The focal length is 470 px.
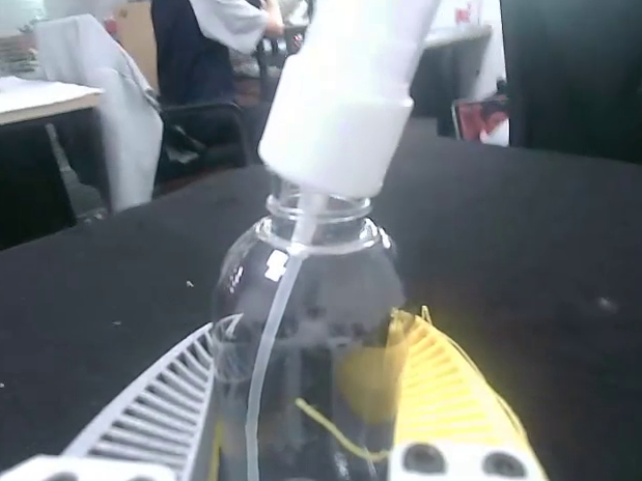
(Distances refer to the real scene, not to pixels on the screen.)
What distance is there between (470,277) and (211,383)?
188mm

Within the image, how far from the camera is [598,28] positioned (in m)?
0.501

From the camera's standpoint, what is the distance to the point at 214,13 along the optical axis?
134.6cm

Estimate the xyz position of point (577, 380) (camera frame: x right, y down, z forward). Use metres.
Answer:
(0.099, 0.054, 0.187)

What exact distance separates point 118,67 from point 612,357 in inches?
47.46

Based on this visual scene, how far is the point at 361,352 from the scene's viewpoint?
0.089m

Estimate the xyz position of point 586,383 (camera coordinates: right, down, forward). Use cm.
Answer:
(10.2, 5.5, 18.5)

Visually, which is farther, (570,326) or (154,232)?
(154,232)

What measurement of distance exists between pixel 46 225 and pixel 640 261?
1115mm

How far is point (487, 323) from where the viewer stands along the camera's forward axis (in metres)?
0.221

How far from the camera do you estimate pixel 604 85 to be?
52.8 cm

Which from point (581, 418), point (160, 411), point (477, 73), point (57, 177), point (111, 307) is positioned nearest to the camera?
point (160, 411)

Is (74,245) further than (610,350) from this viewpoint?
Yes

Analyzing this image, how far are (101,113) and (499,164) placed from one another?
3.207 ft

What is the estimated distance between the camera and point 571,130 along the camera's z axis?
602 mm

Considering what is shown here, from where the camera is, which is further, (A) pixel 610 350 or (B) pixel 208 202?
(B) pixel 208 202

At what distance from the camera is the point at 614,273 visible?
25.0cm

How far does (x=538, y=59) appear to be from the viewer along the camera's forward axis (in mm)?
598

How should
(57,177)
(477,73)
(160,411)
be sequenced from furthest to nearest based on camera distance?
(477,73), (57,177), (160,411)

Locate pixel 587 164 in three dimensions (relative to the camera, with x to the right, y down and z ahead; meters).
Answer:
(0.213, -0.061, 0.384)

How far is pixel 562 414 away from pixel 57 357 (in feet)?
0.718

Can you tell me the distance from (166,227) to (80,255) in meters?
0.060

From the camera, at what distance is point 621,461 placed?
156 mm
